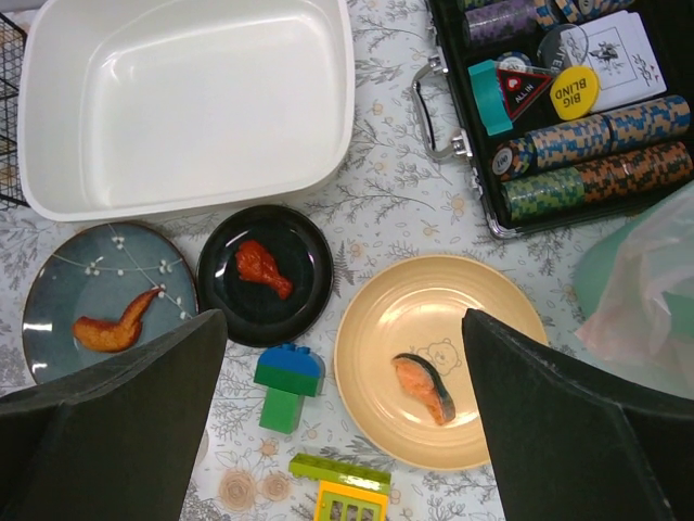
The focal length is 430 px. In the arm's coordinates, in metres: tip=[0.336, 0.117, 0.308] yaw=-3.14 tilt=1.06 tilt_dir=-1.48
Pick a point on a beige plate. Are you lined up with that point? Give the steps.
Beige plate: pixel (410, 308)
Spot straight below the gripper: (394, 336)
Error right in the picture ≈ 0.017 m
Error up in the picture ≈ 0.027 m
Picture right, in the arm's axes = (cos(yaw), sin(yaw)) = (cos(-3.14), sin(-3.14)) = (-1.000, -0.002)
Picture up, in the arm's axes = (-sin(yaw), cos(yaw)) = (0.002, -1.000)
Move = error right * picture right + error up * picture up = 0.017 * (-1.000, -0.002) + 0.027 * (0.002, -1.000) = (-0.017, -0.027) m
Goal = tip + move = (0.336, 0.117) + (-0.017, -0.027) = (0.319, 0.090) m
Length of the move = sqrt((-0.017)^2 + (-0.027)^2) = 0.032 m
Lined up (within 0.02 m)? 0.032 >= 0.02, so no
